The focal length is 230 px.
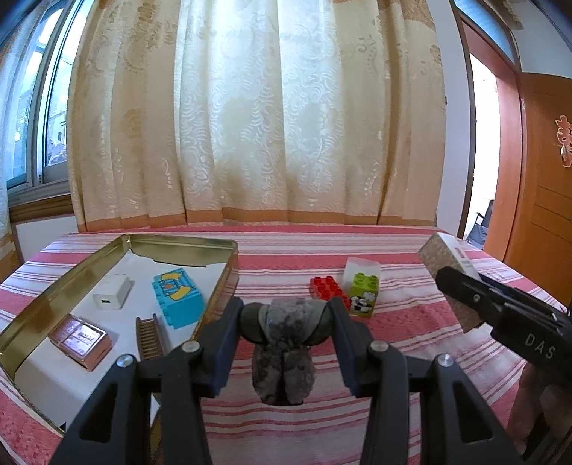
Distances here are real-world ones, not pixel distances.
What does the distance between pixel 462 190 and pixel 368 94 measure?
0.591 meters

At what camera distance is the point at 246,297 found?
273mm

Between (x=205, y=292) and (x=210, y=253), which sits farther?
(x=210, y=253)

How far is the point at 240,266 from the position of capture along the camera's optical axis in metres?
0.347

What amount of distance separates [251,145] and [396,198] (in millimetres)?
421

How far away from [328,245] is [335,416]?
352mm

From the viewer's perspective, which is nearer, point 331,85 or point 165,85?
point 165,85

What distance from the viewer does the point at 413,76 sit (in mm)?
460

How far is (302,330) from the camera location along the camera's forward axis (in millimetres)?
97

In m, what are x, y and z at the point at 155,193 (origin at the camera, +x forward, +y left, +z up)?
(0.468, 0.302, 0.095)

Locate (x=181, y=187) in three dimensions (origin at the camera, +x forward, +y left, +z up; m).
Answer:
(0.485, 0.241, 0.107)

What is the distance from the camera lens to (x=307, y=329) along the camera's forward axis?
98 mm

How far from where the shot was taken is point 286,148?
0.510 metres

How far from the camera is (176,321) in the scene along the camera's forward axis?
0.634 ft

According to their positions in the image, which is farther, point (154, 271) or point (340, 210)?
point (340, 210)

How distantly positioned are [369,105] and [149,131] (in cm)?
53.0

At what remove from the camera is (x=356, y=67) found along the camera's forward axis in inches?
18.20

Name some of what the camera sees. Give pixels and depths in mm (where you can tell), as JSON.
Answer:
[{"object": "grey sequined hair clip", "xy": [286, 348], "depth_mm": 96}, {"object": "gold tin", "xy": [78, 273]}]
